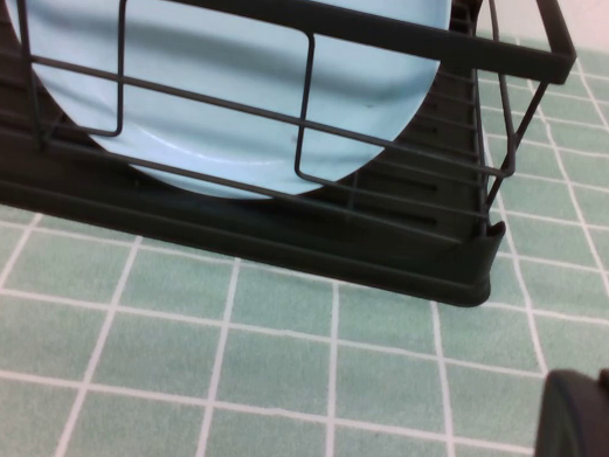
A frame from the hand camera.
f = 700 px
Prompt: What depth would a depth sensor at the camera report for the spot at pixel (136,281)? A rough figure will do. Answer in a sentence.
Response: The spot at pixel (136,281) sits about 33 cm away.

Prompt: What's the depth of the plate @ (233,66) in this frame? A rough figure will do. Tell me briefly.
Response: 32 cm, roughly.

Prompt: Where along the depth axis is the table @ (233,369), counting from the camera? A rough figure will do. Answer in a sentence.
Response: That's 31 cm.

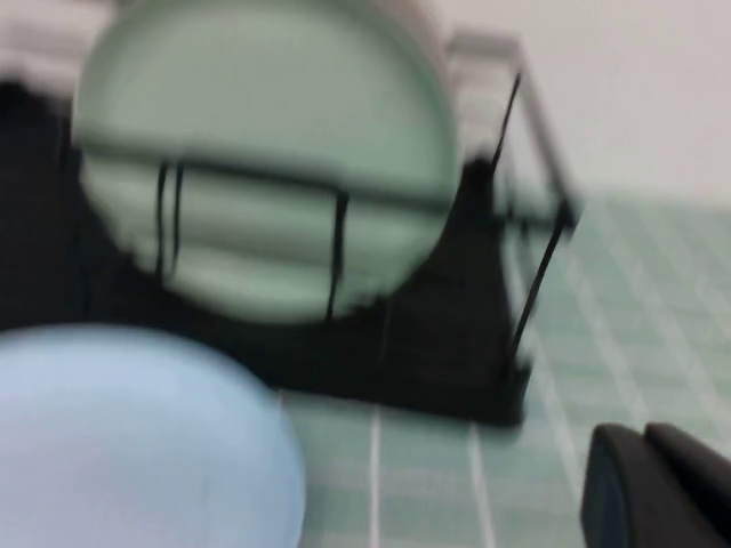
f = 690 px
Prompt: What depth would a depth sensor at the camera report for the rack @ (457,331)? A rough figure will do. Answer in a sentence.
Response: The rack @ (457,331) sits about 41 cm away.

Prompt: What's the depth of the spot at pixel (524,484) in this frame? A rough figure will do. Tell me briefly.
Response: 34 cm, roughly.

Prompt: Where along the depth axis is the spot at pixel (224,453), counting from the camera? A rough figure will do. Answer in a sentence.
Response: That's 33 cm.

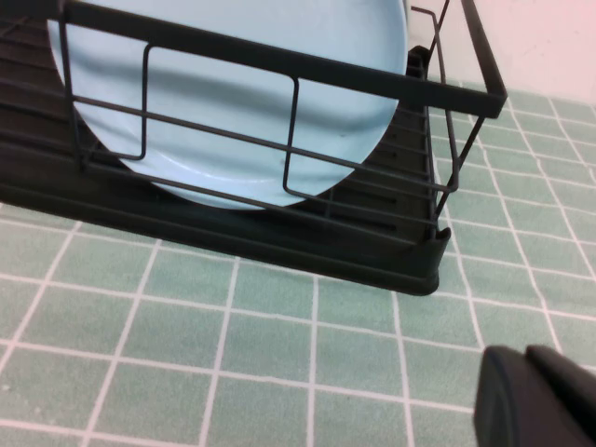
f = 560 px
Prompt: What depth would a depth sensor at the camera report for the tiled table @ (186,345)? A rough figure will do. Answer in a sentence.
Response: The tiled table @ (186,345) sits about 30 cm away.

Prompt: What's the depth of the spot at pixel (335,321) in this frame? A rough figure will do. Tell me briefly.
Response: 33 cm, roughly.

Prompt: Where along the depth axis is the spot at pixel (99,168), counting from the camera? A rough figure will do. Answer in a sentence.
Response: That's 35 cm.

